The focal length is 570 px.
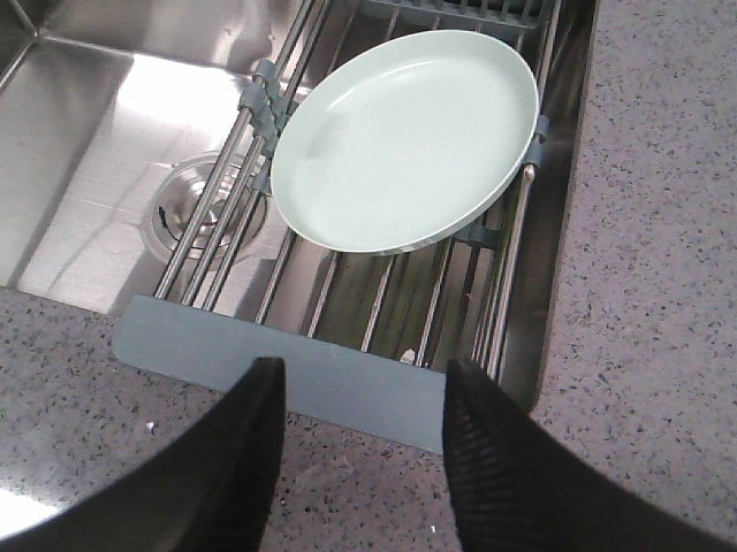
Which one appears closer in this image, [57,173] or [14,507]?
[14,507]

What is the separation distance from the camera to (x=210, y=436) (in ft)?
0.273

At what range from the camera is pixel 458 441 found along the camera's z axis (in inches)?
4.13

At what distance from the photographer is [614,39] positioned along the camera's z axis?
1.122 ft

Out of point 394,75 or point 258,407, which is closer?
point 258,407

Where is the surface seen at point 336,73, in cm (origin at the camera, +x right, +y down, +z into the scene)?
(-2.4, -13.4, 41.3)

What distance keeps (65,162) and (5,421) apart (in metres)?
0.378

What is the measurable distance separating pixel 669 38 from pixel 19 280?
1.797ft

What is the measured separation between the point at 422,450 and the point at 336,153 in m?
0.223

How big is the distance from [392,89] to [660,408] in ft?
0.888

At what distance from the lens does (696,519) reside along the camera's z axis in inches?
9.01

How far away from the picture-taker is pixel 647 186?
0.295 meters

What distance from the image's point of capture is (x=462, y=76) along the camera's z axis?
38.8 cm

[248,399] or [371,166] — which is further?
[371,166]

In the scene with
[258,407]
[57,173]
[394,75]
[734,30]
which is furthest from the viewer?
[57,173]

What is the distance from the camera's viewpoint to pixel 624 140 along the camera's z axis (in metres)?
0.309

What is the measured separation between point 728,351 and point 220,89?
1.764 feet

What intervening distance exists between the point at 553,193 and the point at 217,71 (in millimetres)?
455

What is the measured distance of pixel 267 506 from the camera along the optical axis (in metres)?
0.104

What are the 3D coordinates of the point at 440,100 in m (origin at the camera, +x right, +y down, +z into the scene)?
(0.049, -0.108, 0.388)

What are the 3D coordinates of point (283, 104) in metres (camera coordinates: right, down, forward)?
(-0.060, -0.108, 0.399)

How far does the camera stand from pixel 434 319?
0.353 meters

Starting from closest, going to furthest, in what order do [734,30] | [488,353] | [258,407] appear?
[258,407] < [488,353] < [734,30]
